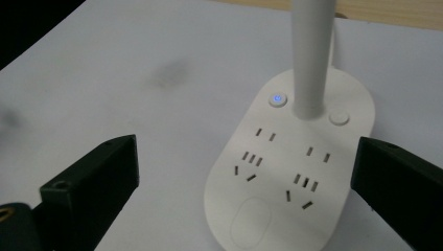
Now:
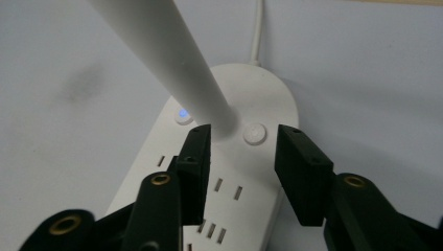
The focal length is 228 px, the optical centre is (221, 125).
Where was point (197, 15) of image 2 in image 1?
[274, 27]
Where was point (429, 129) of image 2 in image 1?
out of view
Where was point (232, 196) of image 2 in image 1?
[322, 159]
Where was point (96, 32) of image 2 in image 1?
[181, 34]
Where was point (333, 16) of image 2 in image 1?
[398, 37]
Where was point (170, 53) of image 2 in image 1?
[320, 44]
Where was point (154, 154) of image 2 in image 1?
[251, 127]
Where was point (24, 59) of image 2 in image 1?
[115, 50]
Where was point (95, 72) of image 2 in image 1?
[182, 65]
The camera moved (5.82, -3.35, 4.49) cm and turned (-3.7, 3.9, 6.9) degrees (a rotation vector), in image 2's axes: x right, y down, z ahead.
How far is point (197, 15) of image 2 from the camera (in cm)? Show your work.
Match in image 1: (274, 27)
Lens distortion: small
Corrected for the turn = (274, 27) rotated by (3.7, -3.9, -6.9) degrees = (246, 5)
Parallax in x = 246 − 197 = 49 px
Pixels from centre = 246 − 221 = 25 px
Depth = (focal length × move right − pixels from centre × move ahead) / parallax = (228 × 5.82 − 25 × 4.49) / 49 = (1326.96 − 112.25) / 49 = 1214.71 / 49 = 24.8 cm
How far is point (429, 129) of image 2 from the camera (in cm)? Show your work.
Match in image 1: out of view, so can't triangulate
Estimated depth ≈ 13.6 cm
